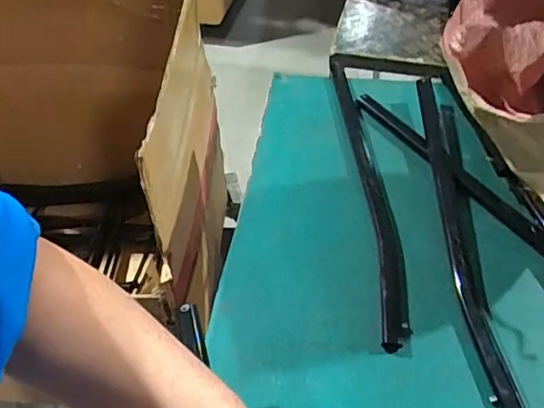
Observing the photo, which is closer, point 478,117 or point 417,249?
point 478,117

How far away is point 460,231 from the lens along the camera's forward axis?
72.9 cm

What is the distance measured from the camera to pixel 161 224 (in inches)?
33.19

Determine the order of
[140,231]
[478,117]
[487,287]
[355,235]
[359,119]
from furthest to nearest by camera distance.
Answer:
[140,231]
[359,119]
[355,235]
[487,287]
[478,117]

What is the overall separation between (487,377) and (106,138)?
1.28m

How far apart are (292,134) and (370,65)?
0.851ft

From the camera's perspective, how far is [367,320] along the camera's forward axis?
659mm

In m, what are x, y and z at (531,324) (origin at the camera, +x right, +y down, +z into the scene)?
(0.306, 0.141, 0.638)

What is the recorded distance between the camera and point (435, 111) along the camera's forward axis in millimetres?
892

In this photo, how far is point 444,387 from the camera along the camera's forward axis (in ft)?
1.93

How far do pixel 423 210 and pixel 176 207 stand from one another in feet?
1.34

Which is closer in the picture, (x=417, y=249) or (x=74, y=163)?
(x=417, y=249)

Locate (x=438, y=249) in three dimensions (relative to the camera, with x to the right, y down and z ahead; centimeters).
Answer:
(22.0, 6.0, 71.4)

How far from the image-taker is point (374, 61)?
102.1cm

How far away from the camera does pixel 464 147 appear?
2.705ft

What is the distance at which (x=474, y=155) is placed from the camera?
2.689 ft

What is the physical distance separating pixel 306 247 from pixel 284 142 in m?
0.20

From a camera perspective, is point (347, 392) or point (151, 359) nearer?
point (151, 359)

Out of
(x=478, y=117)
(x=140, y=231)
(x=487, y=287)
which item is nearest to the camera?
(x=478, y=117)

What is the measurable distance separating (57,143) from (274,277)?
1116mm

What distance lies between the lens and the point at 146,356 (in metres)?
0.34

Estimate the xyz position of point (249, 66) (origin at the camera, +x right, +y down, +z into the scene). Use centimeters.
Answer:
(-10.6, -64.3, 253.6)

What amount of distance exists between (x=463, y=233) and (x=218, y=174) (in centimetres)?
87.6
